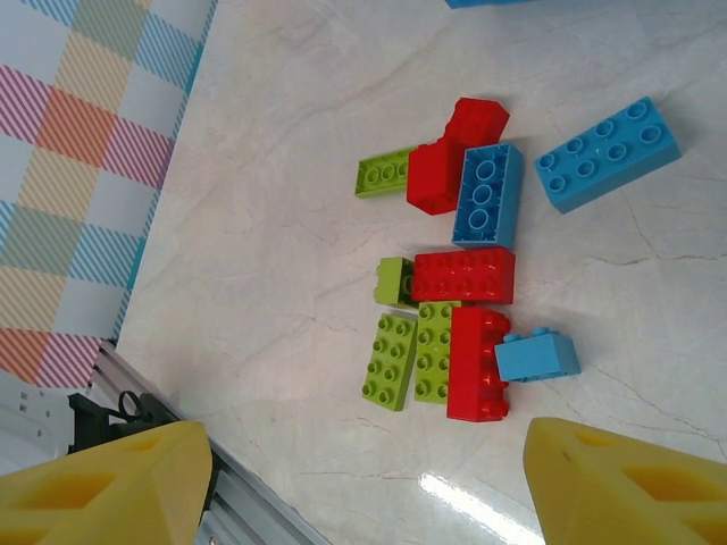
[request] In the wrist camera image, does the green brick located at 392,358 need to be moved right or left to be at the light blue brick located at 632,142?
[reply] right
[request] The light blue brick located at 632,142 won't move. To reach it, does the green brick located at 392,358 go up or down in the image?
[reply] up
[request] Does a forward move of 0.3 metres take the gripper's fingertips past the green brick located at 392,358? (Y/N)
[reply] Y.
